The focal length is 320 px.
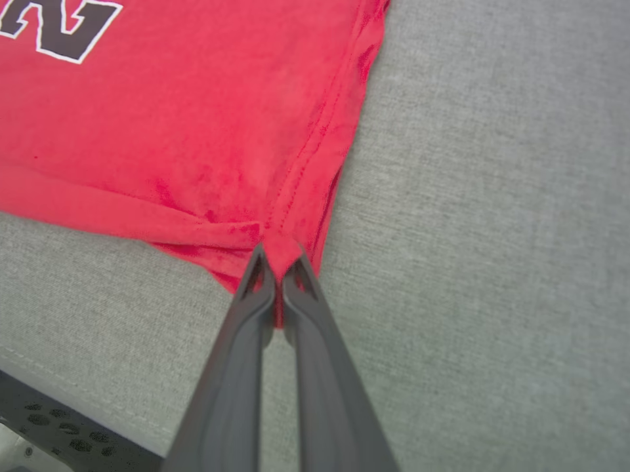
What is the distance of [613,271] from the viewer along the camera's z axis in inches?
5.36

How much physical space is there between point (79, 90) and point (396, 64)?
0.159m

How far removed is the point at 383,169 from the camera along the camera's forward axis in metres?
0.143

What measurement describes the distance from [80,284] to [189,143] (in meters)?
0.082

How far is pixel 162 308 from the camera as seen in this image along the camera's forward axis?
0.427 feet

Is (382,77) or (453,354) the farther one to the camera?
(382,77)

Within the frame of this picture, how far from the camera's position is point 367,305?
5.13 inches

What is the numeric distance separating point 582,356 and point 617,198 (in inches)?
2.66

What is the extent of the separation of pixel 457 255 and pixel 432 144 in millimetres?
49

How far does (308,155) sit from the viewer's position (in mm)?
137

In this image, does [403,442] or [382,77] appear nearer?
[403,442]

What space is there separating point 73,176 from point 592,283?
0.741ft

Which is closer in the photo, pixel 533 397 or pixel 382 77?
pixel 533 397

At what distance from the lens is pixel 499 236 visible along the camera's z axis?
138mm

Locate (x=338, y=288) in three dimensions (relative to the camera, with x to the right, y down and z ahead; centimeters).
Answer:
(0.9, 2.1, 13.1)

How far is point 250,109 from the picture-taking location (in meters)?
0.145

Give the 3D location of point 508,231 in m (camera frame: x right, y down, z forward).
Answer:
(0.078, -0.002, 0.138)

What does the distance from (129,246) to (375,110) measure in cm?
12.8

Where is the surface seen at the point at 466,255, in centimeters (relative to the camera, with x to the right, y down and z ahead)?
(6.0, 0.8, 13.6)

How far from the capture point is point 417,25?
16.4cm

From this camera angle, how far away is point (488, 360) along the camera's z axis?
0.127 meters
